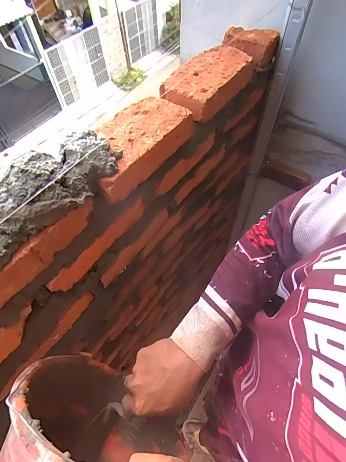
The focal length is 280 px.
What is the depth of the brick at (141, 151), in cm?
42.1
